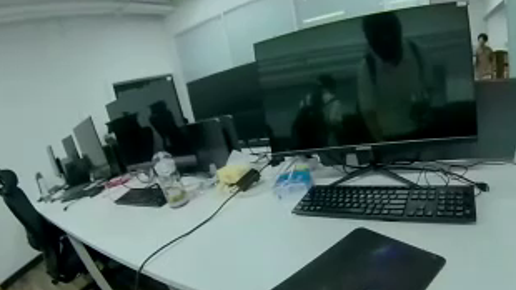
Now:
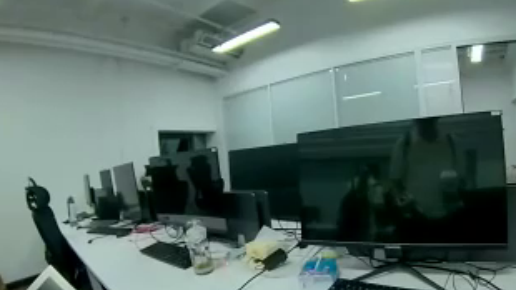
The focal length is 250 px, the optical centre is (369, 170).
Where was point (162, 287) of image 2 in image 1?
[140, 229]
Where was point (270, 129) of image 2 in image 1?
[229, 60]
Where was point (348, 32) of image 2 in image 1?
out of view
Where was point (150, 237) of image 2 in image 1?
[123, 187]
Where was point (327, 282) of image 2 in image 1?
[301, 190]
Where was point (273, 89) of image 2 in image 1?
[227, 18]
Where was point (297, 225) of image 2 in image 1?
[266, 147]
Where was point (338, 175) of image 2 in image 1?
[301, 81]
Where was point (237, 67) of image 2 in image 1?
[185, 0]
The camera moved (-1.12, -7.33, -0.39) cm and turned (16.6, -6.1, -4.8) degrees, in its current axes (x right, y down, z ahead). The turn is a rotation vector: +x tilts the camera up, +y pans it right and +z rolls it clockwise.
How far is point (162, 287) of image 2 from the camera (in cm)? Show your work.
Match in image 1: (140, 229)
Lens distortion: too large to triangulate
Estimated depth: about 64.4 cm
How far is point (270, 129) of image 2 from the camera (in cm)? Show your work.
Match in image 1: (229, 60)
Lens distortion: too large to triangulate
Estimated depth: about 373.4 cm
